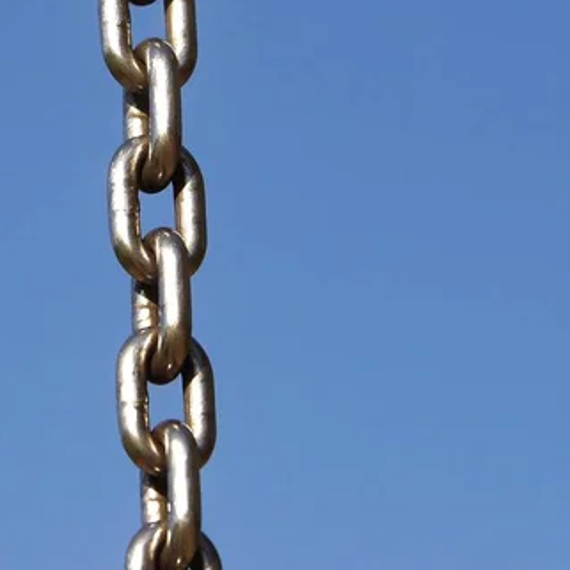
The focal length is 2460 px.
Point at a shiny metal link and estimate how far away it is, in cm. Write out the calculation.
Position in the image: (166, 306)
Endpoints: (166, 226), (166, 384)
Apparent size = 384 - 226 = 158 px
Physical size ≈ 4.5 cm
Distance from the camera = focal length × physical size / apparent size = 2460 × 4.5 / 158 = 70.1 cm
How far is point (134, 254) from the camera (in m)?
0.70
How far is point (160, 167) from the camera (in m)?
0.71
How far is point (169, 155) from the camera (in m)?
0.71
